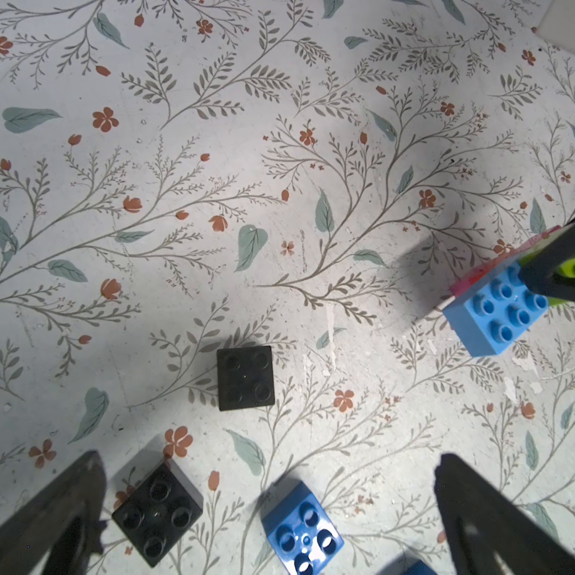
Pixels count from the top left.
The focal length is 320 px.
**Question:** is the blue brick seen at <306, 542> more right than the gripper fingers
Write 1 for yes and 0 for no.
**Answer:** 1

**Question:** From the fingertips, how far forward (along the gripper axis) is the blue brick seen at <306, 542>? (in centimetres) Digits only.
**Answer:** 3.2

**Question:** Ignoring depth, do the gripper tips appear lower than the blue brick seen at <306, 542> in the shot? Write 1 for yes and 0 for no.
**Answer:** 0

